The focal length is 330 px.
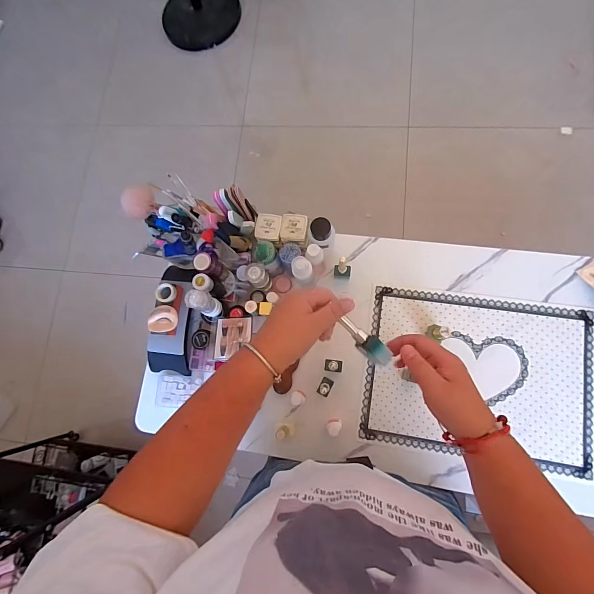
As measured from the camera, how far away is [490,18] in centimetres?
162.7

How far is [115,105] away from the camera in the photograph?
1697 millimetres

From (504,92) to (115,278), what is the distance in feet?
6.571

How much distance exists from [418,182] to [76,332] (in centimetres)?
172.0

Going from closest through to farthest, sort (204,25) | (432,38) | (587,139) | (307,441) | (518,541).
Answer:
1. (518,541)
2. (307,441)
3. (587,139)
4. (432,38)
5. (204,25)

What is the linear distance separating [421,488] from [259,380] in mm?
395

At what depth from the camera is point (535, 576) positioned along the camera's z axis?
11.49 inches

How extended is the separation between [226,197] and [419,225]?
1109mm

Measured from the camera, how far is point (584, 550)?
0.968 feet

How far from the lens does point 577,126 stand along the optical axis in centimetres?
141.2

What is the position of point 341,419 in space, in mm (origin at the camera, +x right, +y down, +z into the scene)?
(82, 226, 613)

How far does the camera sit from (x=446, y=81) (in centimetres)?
155.2

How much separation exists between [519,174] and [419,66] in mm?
676

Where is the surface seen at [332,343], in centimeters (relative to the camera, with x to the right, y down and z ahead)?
(6.7, 8.8, 62.9)

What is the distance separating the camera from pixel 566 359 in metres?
0.591

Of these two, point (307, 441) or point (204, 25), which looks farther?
point (204, 25)

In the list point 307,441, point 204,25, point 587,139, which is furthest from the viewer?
point 204,25

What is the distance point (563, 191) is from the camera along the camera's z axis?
54.79 inches

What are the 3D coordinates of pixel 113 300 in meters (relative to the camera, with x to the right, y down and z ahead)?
(-0.875, 0.017, 1.577)

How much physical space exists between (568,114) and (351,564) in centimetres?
192.9

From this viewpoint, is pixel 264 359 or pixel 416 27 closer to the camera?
pixel 264 359

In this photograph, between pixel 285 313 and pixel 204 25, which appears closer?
pixel 285 313

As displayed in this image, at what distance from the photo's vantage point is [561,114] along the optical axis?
57.14 inches
